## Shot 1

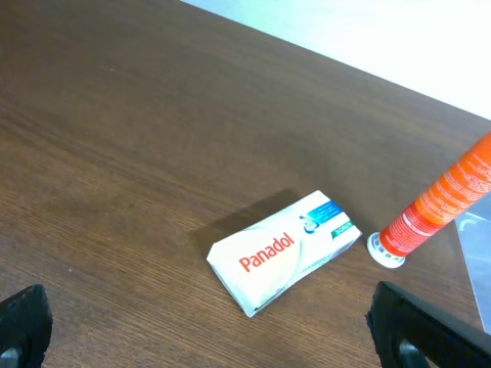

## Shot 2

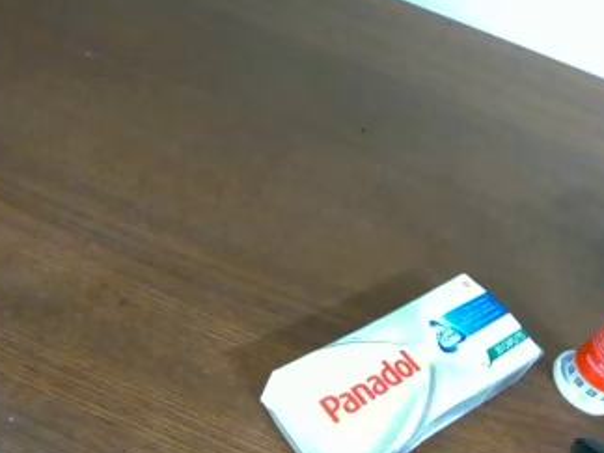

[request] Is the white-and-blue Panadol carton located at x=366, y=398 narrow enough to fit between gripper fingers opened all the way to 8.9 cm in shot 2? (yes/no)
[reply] Yes.
